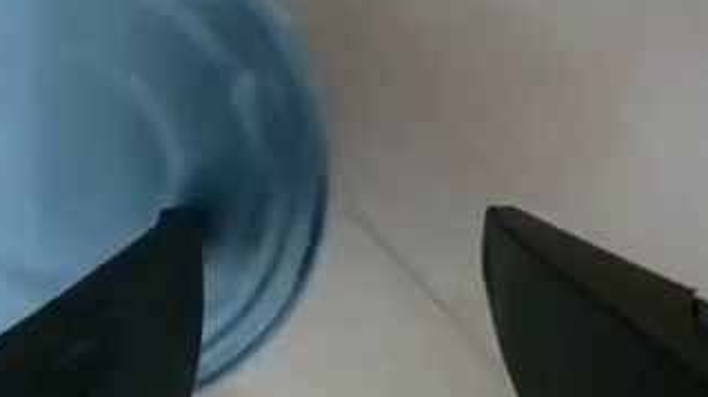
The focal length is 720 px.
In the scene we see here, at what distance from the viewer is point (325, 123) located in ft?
0.45

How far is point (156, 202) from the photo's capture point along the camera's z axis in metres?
0.11

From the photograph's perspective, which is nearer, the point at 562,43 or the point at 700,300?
the point at 700,300

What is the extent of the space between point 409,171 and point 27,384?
9.2 cm

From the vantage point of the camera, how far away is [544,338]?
9.0cm

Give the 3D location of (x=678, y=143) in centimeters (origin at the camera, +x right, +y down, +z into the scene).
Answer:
(5.9, -1.1, 14.0)

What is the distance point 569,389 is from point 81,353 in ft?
0.17

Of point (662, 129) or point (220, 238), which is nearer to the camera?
point (220, 238)

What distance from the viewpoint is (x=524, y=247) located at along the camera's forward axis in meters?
0.09

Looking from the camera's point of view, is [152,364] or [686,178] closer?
[152,364]

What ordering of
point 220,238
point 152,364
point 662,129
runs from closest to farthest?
point 152,364 < point 220,238 < point 662,129

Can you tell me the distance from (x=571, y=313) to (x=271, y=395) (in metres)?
0.09

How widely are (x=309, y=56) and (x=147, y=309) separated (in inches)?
2.72

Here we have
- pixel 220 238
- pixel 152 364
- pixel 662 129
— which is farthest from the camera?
pixel 662 129

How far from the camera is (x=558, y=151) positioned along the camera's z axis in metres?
0.14

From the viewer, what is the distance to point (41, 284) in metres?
0.12

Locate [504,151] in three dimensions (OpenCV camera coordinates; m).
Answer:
(0.028, -0.009, 0.140)

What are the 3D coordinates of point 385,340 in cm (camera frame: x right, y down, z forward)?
(0.6, 2.9, 15.3)

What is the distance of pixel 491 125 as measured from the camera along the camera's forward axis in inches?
5.42

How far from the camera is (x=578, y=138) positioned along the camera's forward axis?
13.9cm

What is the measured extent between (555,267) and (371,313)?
0.07 m

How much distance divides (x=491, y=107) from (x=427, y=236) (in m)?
0.03

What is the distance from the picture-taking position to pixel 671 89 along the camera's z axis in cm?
13.6
